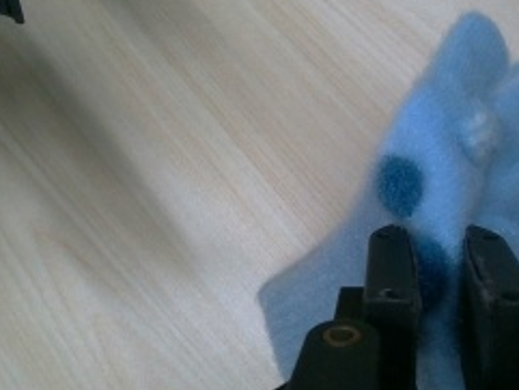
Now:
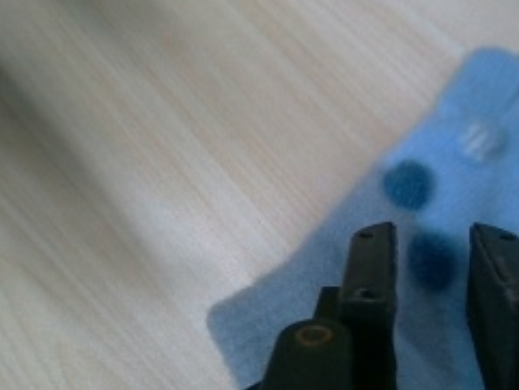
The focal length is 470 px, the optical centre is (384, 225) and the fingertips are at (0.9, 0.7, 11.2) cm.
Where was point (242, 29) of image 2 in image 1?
[268, 34]
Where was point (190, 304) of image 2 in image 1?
[216, 280]
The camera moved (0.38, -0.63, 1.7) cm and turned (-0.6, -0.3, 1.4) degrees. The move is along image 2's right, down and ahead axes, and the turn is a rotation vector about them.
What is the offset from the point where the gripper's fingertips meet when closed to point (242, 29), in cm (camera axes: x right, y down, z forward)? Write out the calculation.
In image 1: (268, 34)
Lens distortion: small
Corrected for the turn = (268, 34) rotated by (0.6, 0.3, -1.4) degrees = (265, 31)
Parallax in x = 265 - 242 = 23 px
Pixels from centre = 265 - 384 = -119 px
Depth = (focal length · move right - pixels from centre · move ahead) / parallax = (470 · 0.38 - (-119) · 1.7) / 23 = (178.6 - (-202.3)) / 23 = 380.9 / 23 = 16.6 cm
Right of the camera = (x - centre x) · depth / focal length = (242 - 384) · 16.6 / 470 = -5.0 cm
Down from the camera = (y - centre y) · depth / focal length = (29 - 225) · 16.6 / 470 = -6.9 cm
Offset = (right, down, depth) - fingertips = (-5.0, -6.9, 16.6) - (0.9, 0.7, 11.2) = (-5.9, -7.6, 5.4) cm
If I closed now, would that point be between the fingertips? no
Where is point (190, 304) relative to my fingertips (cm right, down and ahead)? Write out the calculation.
In image 1: (216, 280)
Lens distortion: small
Corrected for the turn = (216, 280) rotated by (0.6, 0.3, -1.4) degrees = (220, 279)
Parallax in x = 220 - 190 = 30 px
Pixels from centre = 220 - 384 = -164 px
Depth = (focal length · move right - pixels from centre · move ahead) / parallax = (470 · 0.38 - (-164) · 1.7) / 30 = (178.6 - (-278.8)) / 30 = 457.4 / 30 = 15.2 cm
Right of the camera = (x - centre x) · depth / focal length = (190 - 384) · 15.2 / 470 = -6.3 cm
Down from the camera = (y - centre y) · depth / focal length = (304 - 225) · 15.2 / 470 = 2.6 cm
Offset = (right, down, depth) - fingertips = (-6.3, 2.6, 15.2) - (0.9, 0.7, 11.2) = (-7.2, 1.9, 4.0) cm
If I closed now, would that point be between the fingertips? no
